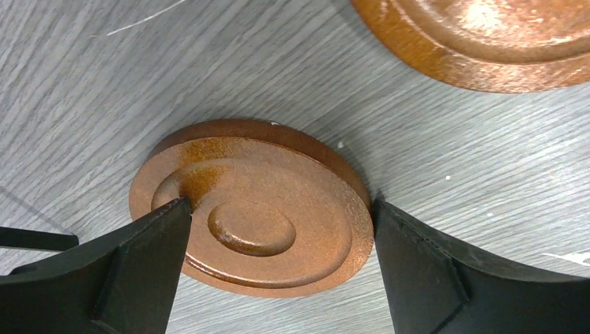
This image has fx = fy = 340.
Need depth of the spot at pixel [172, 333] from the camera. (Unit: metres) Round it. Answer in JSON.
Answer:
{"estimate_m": 0.27}
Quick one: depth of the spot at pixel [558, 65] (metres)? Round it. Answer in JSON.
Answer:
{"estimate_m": 0.10}
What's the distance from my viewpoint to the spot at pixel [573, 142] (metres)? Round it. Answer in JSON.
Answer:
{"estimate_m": 0.12}
